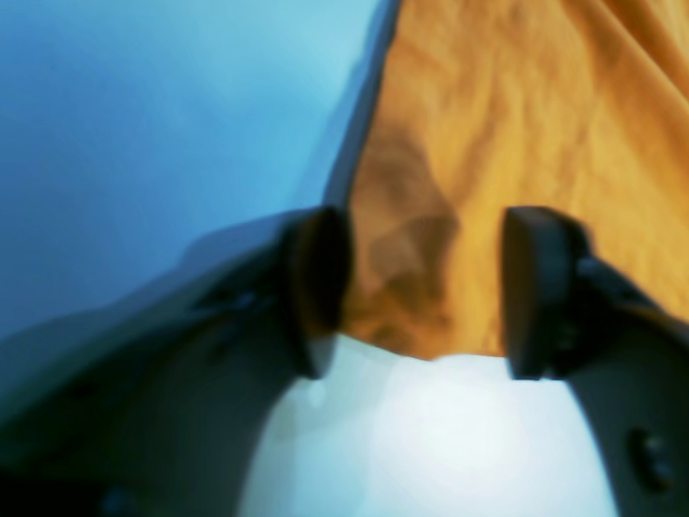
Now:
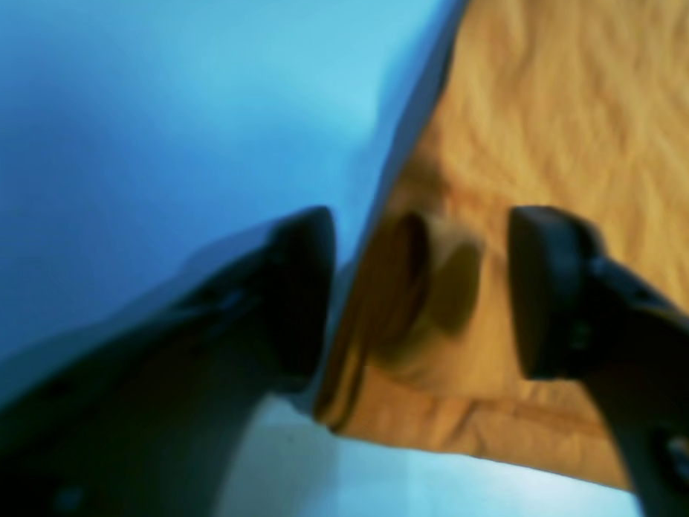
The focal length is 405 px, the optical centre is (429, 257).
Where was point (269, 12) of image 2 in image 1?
out of view
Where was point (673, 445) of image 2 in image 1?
on the gripper
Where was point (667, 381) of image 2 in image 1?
on the gripper
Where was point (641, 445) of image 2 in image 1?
on the gripper
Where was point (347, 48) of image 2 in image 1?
out of view
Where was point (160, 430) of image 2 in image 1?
on the gripper
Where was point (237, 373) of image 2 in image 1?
on the gripper
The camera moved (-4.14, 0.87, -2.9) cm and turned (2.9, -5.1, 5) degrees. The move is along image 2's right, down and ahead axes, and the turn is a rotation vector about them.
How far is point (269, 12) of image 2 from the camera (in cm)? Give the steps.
Match in image 1: out of view, so can't triangulate
Depth by eye ≈ 11.2 cm
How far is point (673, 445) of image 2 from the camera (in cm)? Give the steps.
Match in image 1: it moves with the camera, so can't triangulate
Depth by eye ≈ 6.7 cm
